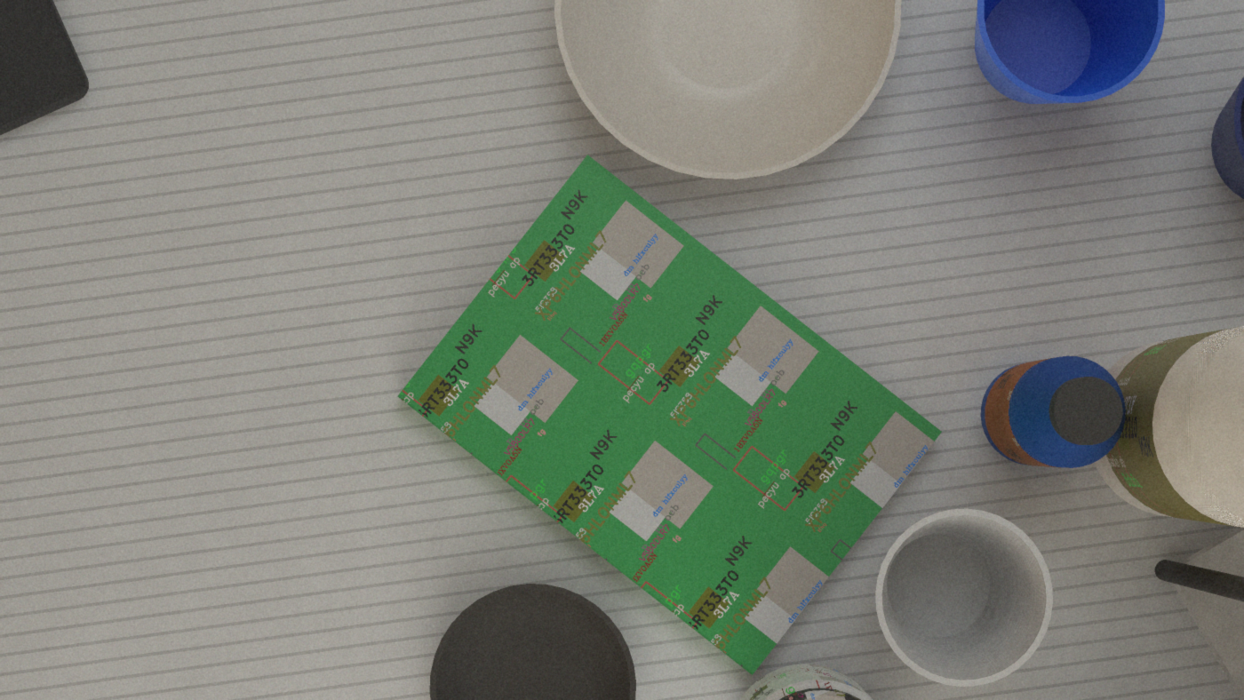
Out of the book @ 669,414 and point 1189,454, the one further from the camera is the book @ 669,414.
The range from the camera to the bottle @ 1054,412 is 3.6 ft.
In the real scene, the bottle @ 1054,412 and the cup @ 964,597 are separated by 0.6 ft, point to point.
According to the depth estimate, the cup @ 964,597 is 4.1 ft from the camera.
